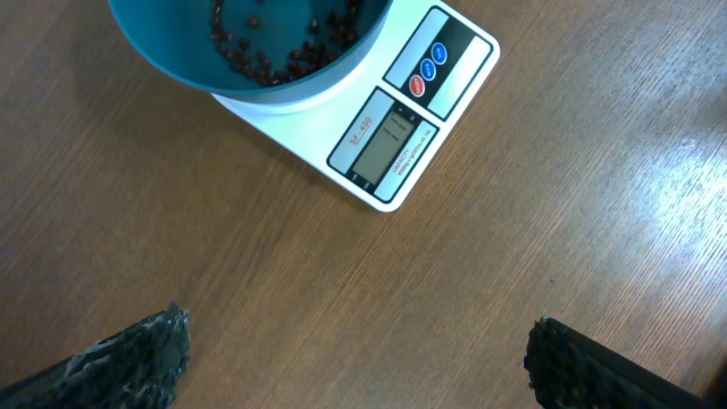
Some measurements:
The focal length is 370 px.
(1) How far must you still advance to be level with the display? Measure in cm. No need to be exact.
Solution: 19 centimetres more.
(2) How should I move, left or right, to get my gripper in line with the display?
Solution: Right, that's it.
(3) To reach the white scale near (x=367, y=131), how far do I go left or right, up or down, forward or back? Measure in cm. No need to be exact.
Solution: Approximately 0 centimetres to the right, 0 centimetres up and 19 centimetres forward.
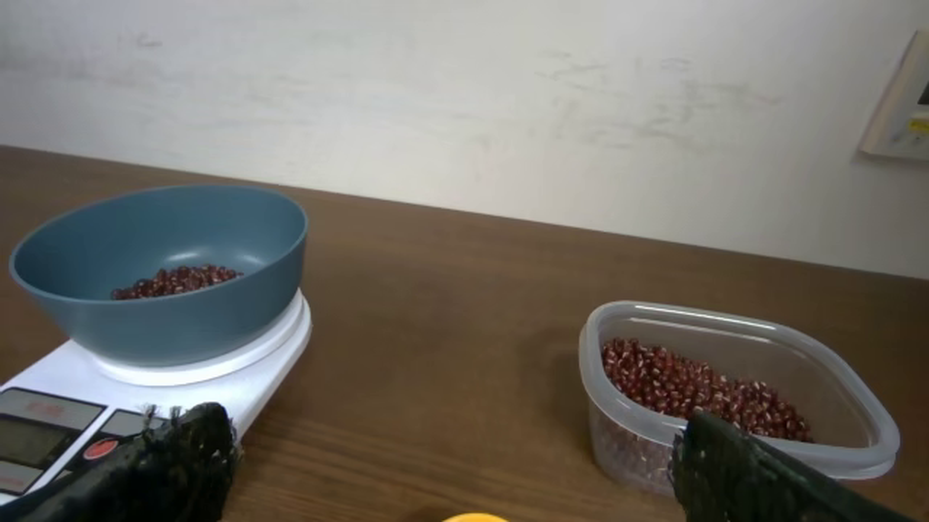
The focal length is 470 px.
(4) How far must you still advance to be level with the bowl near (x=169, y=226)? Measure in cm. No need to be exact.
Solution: 28 centimetres more.
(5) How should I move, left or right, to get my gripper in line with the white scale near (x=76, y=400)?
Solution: Left, that's it.
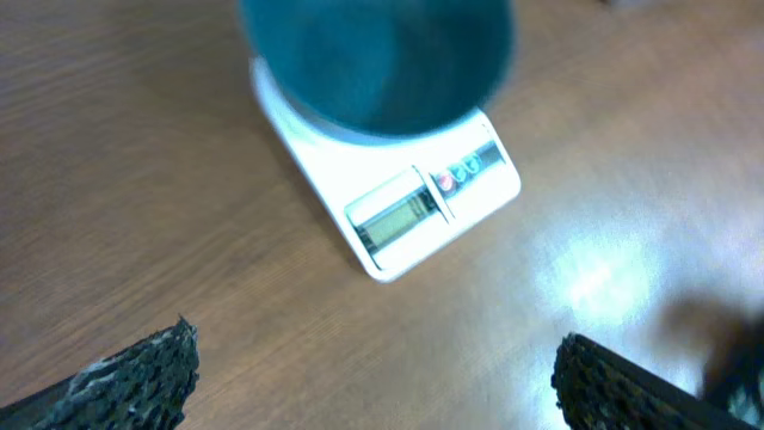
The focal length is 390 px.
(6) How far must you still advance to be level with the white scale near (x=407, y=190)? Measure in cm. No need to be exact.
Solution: 21 centimetres more.
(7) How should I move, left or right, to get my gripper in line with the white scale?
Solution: Right, that's it.
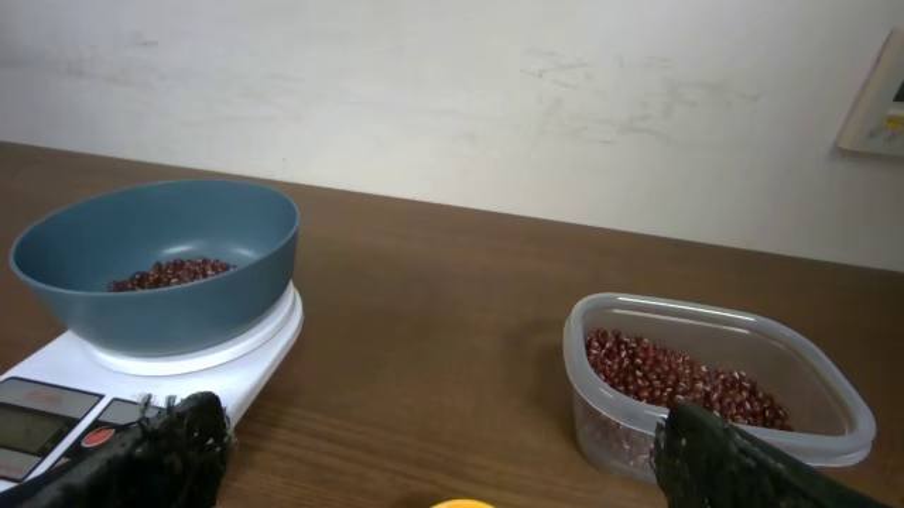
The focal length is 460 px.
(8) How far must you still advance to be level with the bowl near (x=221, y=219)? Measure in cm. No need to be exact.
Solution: 29 centimetres more.
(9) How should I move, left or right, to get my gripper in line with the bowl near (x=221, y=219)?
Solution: Left, that's it.
